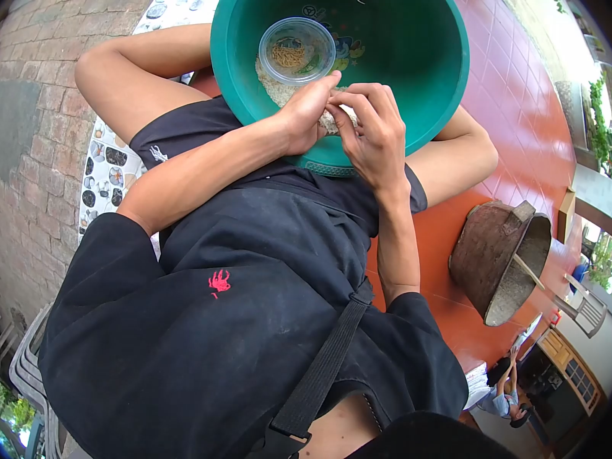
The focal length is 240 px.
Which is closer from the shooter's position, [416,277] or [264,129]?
[264,129]

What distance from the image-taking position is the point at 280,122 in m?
0.236

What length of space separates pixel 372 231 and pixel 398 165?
14.3 cm

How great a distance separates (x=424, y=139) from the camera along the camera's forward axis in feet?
1.015

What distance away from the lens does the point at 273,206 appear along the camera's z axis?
0.889 feet

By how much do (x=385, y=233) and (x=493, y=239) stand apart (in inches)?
14.78

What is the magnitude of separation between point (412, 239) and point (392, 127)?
19.0cm

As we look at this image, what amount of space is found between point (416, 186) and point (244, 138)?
29.1cm

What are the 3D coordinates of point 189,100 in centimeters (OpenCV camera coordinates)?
(-17.0, -19.3, 28.0)

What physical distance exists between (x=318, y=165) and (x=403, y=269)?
0.218 meters

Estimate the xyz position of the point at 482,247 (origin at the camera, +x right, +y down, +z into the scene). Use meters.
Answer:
(0.462, 0.046, 0.483)

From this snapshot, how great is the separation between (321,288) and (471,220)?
1.781 feet

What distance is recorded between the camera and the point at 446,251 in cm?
60.1

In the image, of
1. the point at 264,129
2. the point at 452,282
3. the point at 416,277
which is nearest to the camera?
the point at 264,129

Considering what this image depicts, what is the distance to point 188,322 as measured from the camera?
0.479 ft

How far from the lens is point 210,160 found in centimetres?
24.3

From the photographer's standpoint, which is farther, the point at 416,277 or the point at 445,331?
the point at 445,331

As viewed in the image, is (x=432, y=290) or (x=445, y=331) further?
(x=445, y=331)

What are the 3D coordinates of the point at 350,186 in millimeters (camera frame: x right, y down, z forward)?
(67, -65, 347)

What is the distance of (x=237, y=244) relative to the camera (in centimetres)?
25.4

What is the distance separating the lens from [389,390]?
0.552 ft

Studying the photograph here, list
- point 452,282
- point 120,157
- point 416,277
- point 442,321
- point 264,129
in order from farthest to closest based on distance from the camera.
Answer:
point 442,321
point 452,282
point 120,157
point 416,277
point 264,129

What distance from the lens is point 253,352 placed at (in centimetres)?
16.0
